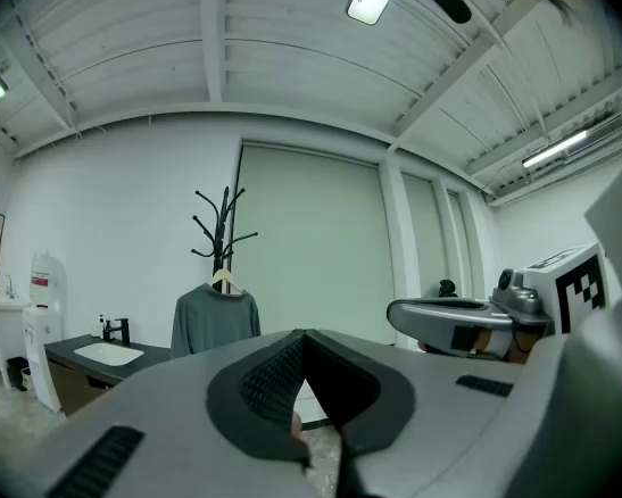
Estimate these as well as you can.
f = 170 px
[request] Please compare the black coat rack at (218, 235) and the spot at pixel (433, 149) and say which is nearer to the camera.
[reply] black coat rack at (218, 235)
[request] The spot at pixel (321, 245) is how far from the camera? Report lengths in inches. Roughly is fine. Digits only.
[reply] 60
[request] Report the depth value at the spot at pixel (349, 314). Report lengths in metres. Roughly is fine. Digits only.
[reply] 1.48
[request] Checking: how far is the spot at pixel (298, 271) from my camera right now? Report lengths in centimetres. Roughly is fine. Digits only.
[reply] 142
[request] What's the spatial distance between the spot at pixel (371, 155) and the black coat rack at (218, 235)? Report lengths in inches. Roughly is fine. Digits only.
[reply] 73
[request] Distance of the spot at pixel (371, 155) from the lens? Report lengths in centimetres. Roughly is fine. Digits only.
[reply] 181
